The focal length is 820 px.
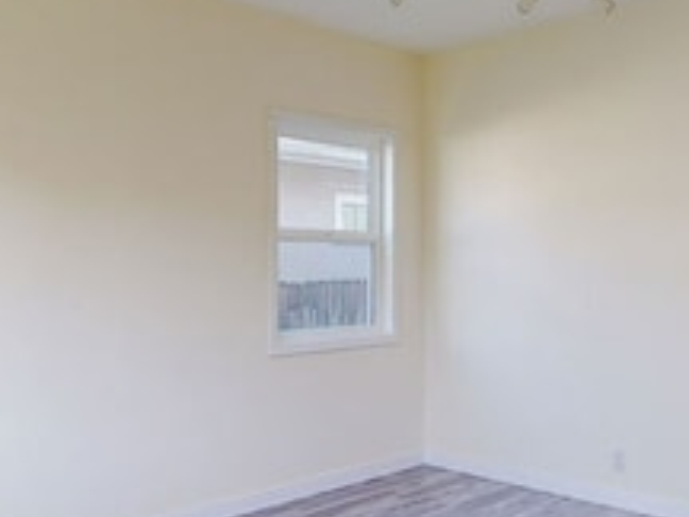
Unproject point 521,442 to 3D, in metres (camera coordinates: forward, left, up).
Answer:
(4.82, -1.05, -1.08)

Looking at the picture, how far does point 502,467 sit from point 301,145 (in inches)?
89.4

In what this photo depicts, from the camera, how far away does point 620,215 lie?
14.3 feet

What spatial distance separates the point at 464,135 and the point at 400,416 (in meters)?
1.83

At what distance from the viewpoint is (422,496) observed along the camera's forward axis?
4608 mm

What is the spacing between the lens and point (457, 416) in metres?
5.18

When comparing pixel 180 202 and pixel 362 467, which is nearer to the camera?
pixel 180 202

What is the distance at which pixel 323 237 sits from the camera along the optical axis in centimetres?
492

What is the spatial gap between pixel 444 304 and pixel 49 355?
2542 millimetres

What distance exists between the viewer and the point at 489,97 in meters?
4.99

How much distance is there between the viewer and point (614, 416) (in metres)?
4.38

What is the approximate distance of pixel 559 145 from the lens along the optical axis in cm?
463

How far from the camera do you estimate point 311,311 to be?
4882 millimetres

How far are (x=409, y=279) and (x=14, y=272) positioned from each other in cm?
256

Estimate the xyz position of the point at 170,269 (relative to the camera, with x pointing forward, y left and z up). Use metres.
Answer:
(4.08, 0.85, -0.05)

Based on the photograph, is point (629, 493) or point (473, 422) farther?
point (473, 422)

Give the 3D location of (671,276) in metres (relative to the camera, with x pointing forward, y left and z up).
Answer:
(4.15, -1.68, -0.09)

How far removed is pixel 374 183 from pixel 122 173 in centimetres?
185

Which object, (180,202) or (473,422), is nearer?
(180,202)

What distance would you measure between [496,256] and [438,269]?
0.47 meters

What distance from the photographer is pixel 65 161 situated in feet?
12.1
